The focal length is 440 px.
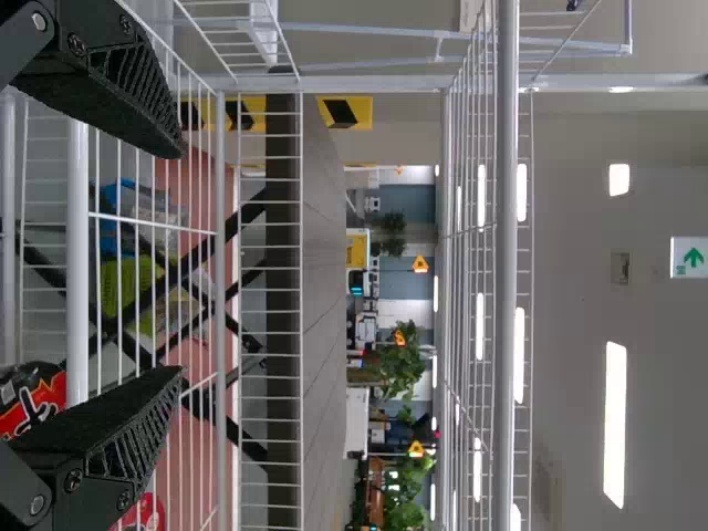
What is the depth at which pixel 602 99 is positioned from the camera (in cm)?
143.9

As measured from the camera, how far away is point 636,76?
49.4 cm

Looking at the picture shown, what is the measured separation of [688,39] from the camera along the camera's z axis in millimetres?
1426

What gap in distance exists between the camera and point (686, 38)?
56.17 inches

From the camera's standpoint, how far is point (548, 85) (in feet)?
1.639

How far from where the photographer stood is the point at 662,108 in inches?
56.16

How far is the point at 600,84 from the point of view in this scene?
497 mm

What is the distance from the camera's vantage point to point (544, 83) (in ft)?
1.642
